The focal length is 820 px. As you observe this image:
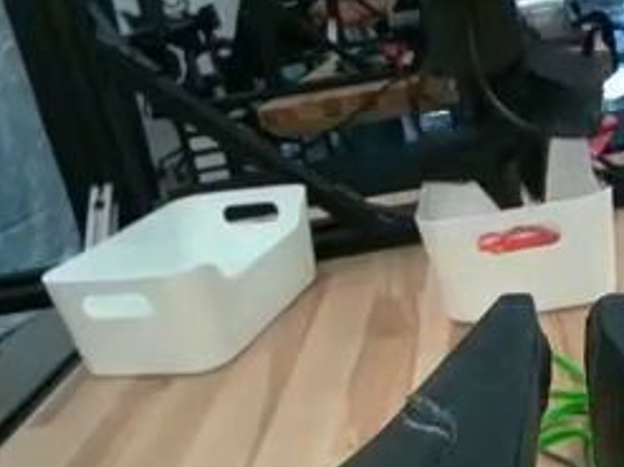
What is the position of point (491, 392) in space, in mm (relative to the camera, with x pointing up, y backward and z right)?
(-15, -75, 17)

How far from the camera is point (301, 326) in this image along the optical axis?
0.655 meters

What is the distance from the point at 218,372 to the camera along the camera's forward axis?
620 mm

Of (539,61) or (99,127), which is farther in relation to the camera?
(99,127)

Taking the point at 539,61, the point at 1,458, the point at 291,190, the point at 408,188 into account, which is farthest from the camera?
the point at 408,188

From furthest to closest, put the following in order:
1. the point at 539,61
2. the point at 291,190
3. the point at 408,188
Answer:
the point at 408,188 → the point at 291,190 → the point at 539,61

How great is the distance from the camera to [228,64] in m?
2.306

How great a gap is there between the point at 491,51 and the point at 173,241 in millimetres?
391

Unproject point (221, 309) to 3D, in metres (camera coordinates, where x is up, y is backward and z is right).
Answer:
(-0.053, -0.616, -0.060)

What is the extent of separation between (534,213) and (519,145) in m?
0.046

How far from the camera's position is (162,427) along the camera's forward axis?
0.563 m

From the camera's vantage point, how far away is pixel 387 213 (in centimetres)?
79.1

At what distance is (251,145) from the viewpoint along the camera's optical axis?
2.643ft

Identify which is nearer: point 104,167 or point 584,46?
point 584,46

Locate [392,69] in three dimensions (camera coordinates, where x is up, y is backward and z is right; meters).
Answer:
(0.367, -1.839, 0.183)

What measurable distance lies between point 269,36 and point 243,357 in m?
1.656

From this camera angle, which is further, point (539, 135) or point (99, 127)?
point (99, 127)

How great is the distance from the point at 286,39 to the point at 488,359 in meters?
2.242

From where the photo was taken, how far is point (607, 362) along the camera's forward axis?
8.6 centimetres

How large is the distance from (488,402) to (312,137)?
177.2 cm

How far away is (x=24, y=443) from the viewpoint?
59.8cm

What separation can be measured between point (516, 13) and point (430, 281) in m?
0.274

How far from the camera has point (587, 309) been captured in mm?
551
